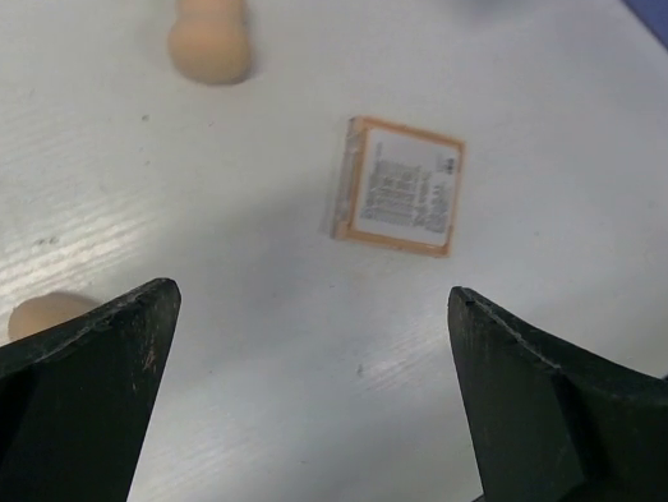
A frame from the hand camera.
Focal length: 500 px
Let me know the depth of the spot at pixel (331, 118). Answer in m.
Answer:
Looks like 0.281 metres.
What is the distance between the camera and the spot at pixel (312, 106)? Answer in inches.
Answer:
Looks like 10.9 inches.
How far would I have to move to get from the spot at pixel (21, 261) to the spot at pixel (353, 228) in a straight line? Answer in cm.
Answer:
Roughly 16.5 centimetres.
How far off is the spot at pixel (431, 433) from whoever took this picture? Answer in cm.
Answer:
Maybe 30.3 centimetres.
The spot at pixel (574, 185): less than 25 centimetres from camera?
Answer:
No.
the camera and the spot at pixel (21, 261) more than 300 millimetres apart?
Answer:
No.
